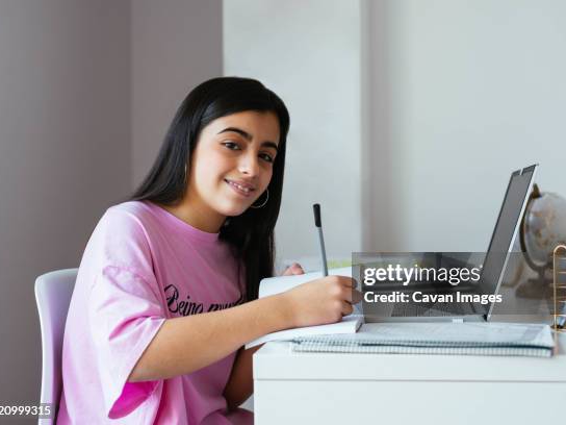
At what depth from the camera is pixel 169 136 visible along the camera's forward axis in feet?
4.11

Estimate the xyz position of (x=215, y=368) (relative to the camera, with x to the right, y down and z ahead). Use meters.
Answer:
(-0.12, 0.27, 1.23)

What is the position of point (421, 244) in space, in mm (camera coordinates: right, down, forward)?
(419, 96, 2144)

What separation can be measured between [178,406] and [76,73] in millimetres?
1417

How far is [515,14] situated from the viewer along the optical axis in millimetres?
2081

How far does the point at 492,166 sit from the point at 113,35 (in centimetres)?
131

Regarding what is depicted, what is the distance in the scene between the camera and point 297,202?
2.11 m

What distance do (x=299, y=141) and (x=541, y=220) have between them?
85 centimetres

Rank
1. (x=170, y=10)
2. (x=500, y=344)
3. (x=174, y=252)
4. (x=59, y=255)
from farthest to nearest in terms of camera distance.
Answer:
(x=170, y=10), (x=59, y=255), (x=174, y=252), (x=500, y=344)

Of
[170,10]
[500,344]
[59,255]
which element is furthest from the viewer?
[170,10]

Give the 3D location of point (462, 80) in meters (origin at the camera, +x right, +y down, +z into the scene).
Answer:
(0.53, -0.39, 2.11)

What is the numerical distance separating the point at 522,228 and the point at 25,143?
125 cm

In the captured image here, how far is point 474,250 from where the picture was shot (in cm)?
211

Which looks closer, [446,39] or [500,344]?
[500,344]

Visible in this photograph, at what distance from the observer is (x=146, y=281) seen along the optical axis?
1022 millimetres

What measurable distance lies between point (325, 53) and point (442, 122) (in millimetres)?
407

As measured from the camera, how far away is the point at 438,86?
2.13m

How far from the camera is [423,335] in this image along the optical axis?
2.77ft

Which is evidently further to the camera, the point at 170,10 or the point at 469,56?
the point at 170,10

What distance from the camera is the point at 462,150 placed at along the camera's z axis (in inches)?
83.3

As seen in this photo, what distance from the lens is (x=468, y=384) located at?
79 cm

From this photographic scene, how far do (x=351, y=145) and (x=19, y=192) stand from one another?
920mm

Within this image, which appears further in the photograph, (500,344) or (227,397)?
(227,397)
